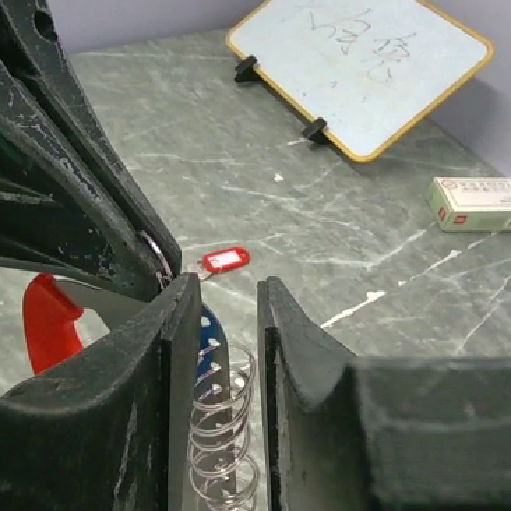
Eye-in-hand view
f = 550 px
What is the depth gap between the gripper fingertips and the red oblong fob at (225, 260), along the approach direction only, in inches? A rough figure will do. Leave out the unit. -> 9
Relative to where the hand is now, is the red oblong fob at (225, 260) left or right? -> left
